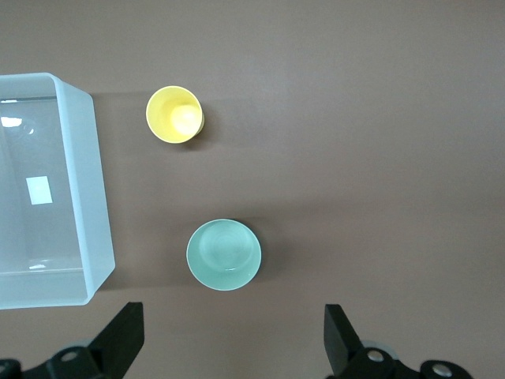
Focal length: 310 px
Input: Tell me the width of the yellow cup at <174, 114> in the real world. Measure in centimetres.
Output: 8.3 centimetres
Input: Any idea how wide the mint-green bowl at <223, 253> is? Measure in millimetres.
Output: 124 millimetres
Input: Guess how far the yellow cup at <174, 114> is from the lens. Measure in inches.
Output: 19.4 inches
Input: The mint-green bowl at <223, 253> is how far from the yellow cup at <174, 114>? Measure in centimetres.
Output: 24.8 centimetres
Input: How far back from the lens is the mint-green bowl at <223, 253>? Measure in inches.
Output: 21.2 inches
